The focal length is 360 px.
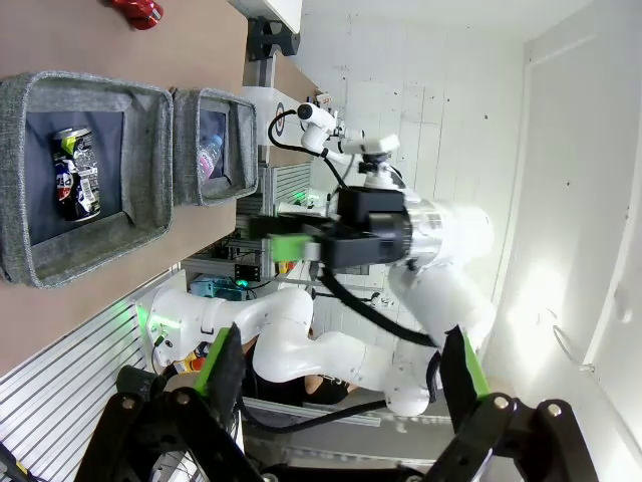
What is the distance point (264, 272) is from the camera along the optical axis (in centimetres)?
196.7

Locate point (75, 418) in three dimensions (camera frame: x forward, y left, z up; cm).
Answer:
(54.8, 50.2, -34.5)

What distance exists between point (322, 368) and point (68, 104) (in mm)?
686

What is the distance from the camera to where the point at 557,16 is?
7.118 ft

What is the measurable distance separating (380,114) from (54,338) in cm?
321.0

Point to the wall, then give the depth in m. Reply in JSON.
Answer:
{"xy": [546, 291], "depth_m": 2.411}

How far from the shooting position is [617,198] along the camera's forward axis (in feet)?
5.395

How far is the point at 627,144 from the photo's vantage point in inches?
60.20

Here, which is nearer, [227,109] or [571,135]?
[227,109]

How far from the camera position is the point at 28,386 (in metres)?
0.435

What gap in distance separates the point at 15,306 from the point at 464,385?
458 mm

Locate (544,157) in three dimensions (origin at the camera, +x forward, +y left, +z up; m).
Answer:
(2.593, -1.807, 0.737)

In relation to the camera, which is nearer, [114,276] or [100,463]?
[100,463]

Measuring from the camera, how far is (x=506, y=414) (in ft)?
0.281

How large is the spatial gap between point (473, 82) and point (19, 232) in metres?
3.475

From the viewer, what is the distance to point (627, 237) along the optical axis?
5.051ft

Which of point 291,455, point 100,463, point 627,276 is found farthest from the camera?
point 291,455

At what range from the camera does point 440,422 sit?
3.064 m
